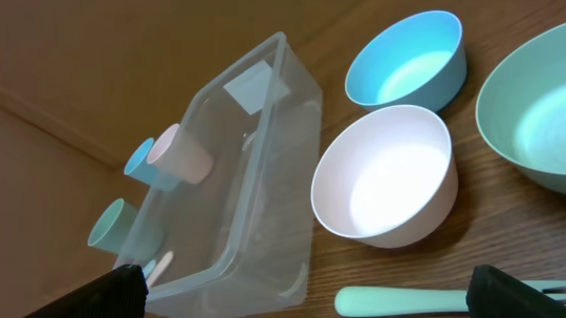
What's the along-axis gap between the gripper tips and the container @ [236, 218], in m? About 0.131 meters along the axis.
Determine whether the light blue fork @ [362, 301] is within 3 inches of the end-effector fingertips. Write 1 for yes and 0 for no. 0
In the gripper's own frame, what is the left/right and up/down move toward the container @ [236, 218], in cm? The in-plane displacement from the gripper axis to the container @ [236, 218] amounts to 4.7 centimeters to the left and 6.7 centimeters down.
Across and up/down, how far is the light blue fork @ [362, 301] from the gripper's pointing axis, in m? Move the gripper 0.043 meters to the right and 0.123 meters down.
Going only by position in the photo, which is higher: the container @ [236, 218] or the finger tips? In the photo, the container @ [236, 218] appears higher than the finger tips.
